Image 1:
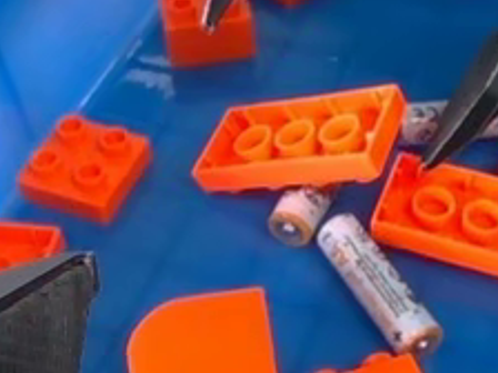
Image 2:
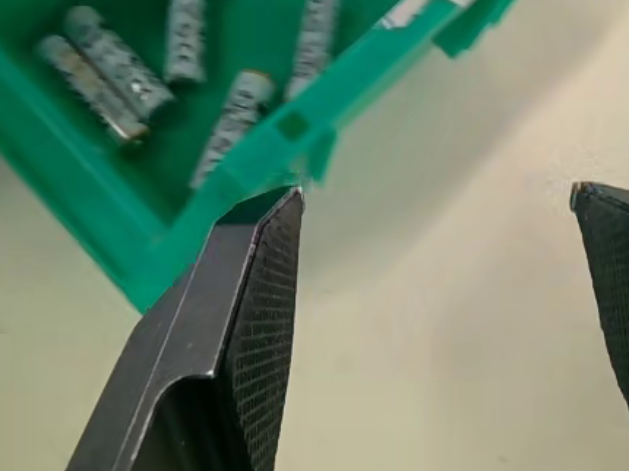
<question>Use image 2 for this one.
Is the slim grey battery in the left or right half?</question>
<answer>left</answer>
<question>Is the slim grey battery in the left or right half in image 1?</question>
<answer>right</answer>
